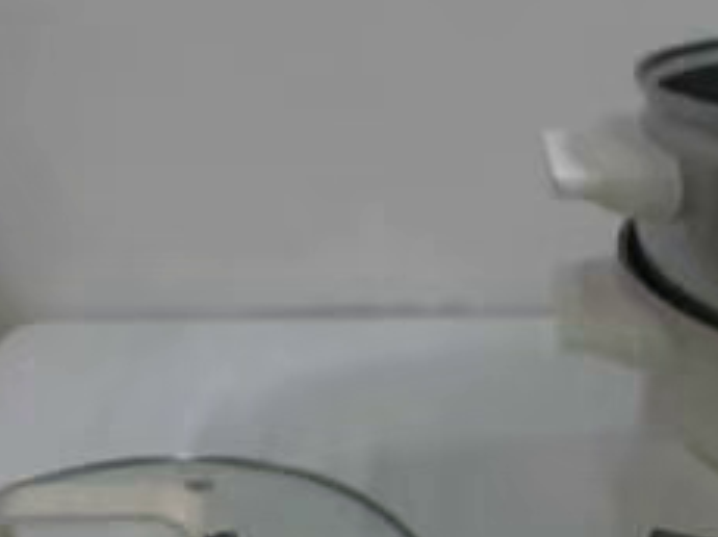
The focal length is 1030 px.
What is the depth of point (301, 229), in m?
0.738
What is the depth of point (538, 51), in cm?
68.6
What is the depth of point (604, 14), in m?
0.675
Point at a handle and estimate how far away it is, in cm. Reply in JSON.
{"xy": [610, 167], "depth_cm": 36.8}
